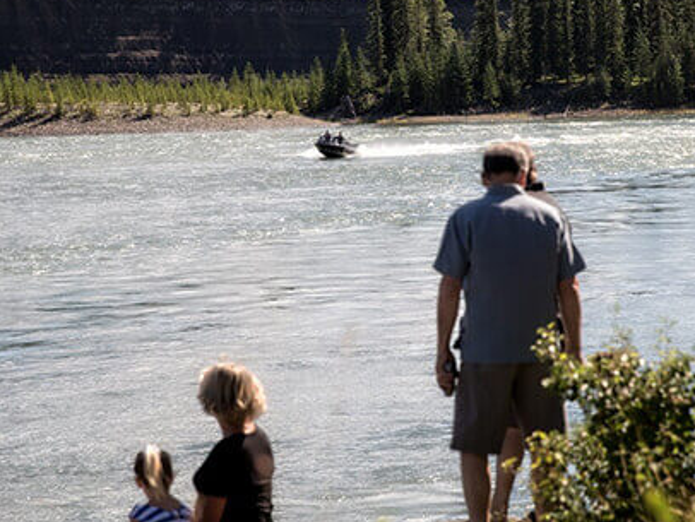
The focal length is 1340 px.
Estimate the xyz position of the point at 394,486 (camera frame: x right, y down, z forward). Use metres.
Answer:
(0.43, 2.05, 12.20)

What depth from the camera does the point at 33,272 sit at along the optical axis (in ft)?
99.3

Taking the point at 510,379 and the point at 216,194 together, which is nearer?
the point at 510,379

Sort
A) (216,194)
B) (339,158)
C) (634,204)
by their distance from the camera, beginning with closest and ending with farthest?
1. (634,204)
2. (216,194)
3. (339,158)

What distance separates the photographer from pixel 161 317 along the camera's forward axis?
23.0 metres

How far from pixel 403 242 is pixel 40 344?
45.4 ft

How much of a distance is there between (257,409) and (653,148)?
64.8 m

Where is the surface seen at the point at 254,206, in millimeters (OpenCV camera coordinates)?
(-3135, -1845, 45229)

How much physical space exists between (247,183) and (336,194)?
25.8ft

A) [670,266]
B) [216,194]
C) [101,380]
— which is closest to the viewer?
[101,380]

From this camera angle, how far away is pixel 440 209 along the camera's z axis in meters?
41.2

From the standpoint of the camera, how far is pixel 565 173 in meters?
54.1

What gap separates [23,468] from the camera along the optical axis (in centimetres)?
1338

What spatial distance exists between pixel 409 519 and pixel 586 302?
1214cm

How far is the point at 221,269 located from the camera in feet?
96.7

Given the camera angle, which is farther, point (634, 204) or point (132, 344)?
point (634, 204)

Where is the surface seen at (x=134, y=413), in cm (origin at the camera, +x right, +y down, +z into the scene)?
(-247, 177, 1565)

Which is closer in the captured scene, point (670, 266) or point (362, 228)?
point (670, 266)

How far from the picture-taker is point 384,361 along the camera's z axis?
1817 cm

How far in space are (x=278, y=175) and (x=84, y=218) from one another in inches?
753

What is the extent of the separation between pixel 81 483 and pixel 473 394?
6.48 metres

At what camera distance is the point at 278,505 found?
1182 centimetres

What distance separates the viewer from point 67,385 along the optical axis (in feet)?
57.2
